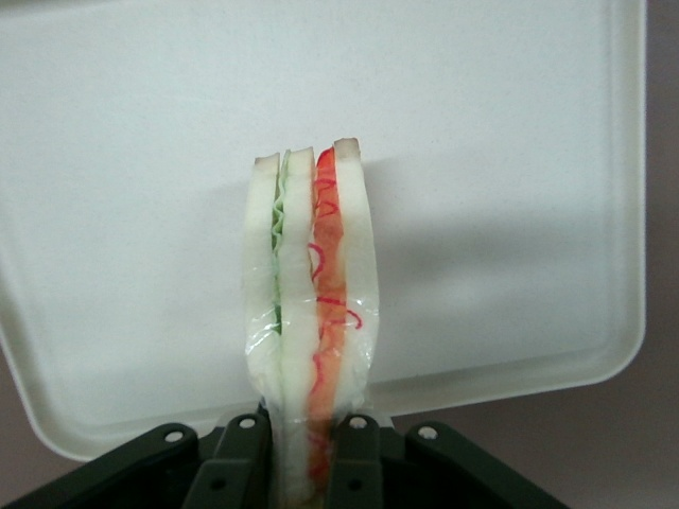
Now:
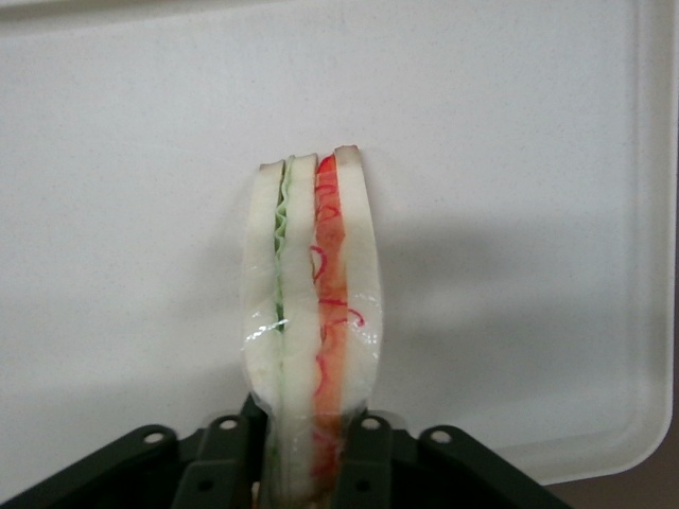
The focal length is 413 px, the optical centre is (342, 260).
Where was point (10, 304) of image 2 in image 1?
[77, 238]
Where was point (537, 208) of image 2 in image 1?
[522, 147]
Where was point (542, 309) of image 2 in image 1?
[528, 237]
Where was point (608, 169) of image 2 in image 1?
[585, 110]
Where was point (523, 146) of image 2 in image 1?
[508, 92]
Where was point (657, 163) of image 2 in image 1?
[629, 104]
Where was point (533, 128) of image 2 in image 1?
[516, 76]
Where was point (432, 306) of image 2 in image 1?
[431, 236]
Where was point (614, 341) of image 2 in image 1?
[594, 266]
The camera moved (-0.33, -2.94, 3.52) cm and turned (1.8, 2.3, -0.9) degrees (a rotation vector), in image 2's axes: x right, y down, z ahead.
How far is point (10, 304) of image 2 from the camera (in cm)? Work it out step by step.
In image 1: (77, 238)
Lens distortion: small
Without the rotation = (77, 238) rotated by (-1.8, -2.3, 0.9) degrees = (54, 246)
Shift in y = 246 - 304 = -58 px
Pixels from centre = 246 - 260 = -14 px
Depth = (focal length * move down - pixels from centre * move ahead) / shift = (413 * (-2.94) - (-14) * 3.52) / (-58) = (-1214.22 - (-49.28)) / (-58) = -1164.94 / (-58) = 20.1 cm
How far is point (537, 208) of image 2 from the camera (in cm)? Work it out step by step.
In image 1: (522, 147)
Lens distortion: small
Without the rotation = (522, 147) rotated by (-1.8, -2.3, 0.9) degrees = (503, 165)
Shift in y = 165 - 208 = -43 px
Pixels from centre = 165 - 260 = -95 px
Depth = (focal length * move down - pixels from centre * move ahead) / shift = (413 * (-2.94) - (-95) * 3.52) / (-43) = (-1214.22 - (-334.4)) / (-43) = -879.82 / (-43) = 20.5 cm
